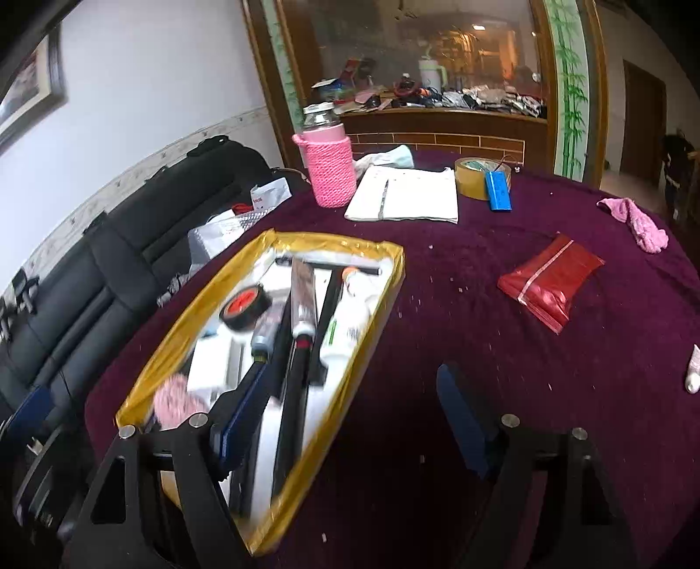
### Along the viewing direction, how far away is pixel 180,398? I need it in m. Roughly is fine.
0.19 m

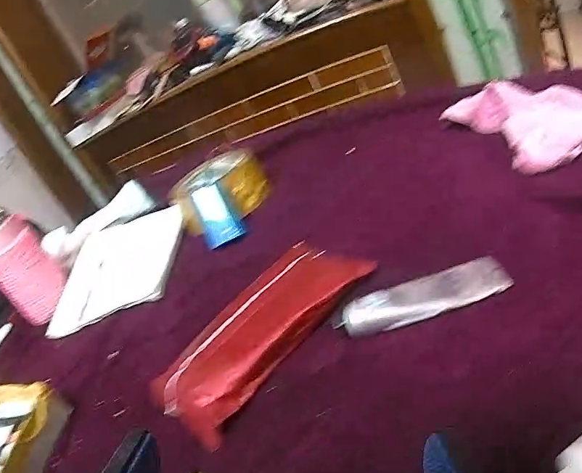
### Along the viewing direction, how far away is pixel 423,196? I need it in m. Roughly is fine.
0.38 m

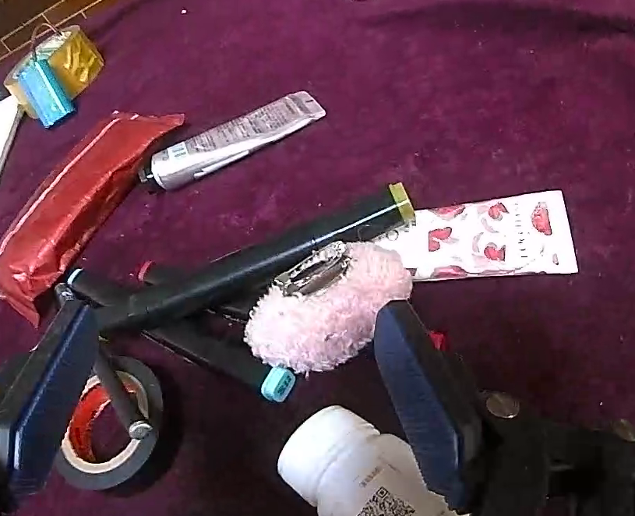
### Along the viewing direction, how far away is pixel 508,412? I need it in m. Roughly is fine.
0.08 m

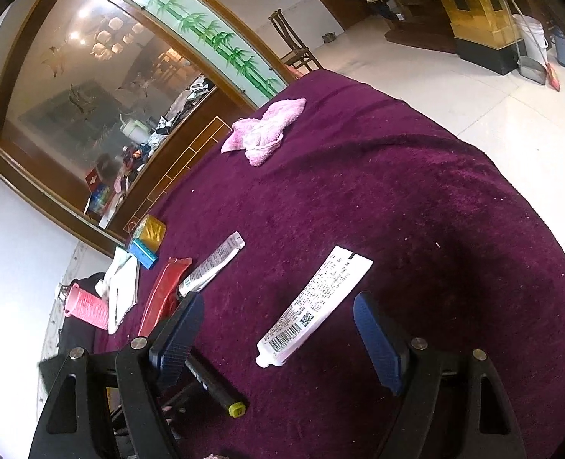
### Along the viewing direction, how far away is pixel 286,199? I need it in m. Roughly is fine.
0.25 m

